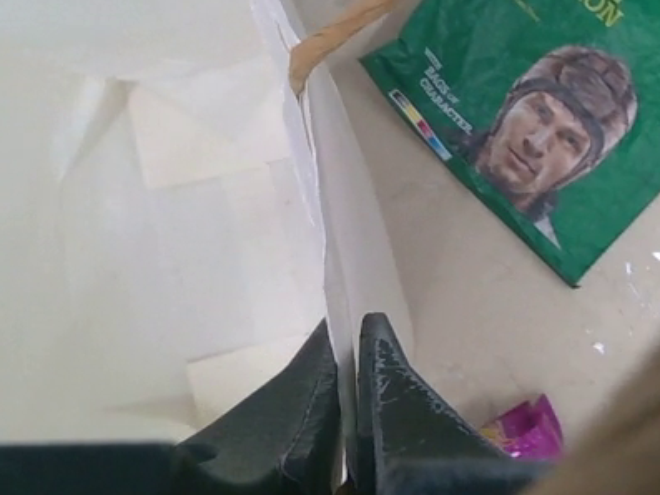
Prompt: How far does the camera sit from point (60, 135)?
(a) 0.207m (b) 0.427m (c) 0.882m
Response: (b) 0.427m

Prompt: Please tell me the depth of point (138, 249) as seen from the camera.
(a) 0.099m (b) 0.418m (c) 0.203m (d) 0.860m
Response: (b) 0.418m

Prompt: i need the depth for point (649, 110)
(a) 0.385m (b) 0.710m (c) 0.208m (d) 0.113m
Response: (a) 0.385m

Prompt: In this picture, how far from the camera is point (492, 386)?
(a) 0.066m (b) 0.122m (c) 0.224m (d) 0.411m
Response: (d) 0.411m

Prompt: Calculate the distance from point (137, 10) to point (60, 135).
(a) 0.094m (b) 0.176m (c) 0.050m (d) 0.027m
Response: (a) 0.094m

Prompt: Looking at this photo, what's the depth of point (443, 228)?
(a) 0.412m (b) 0.879m
Response: (a) 0.412m

Prompt: Range to point (137, 10)?
(a) 0.294m (b) 0.418m (c) 0.596m (d) 0.206m
Response: (b) 0.418m

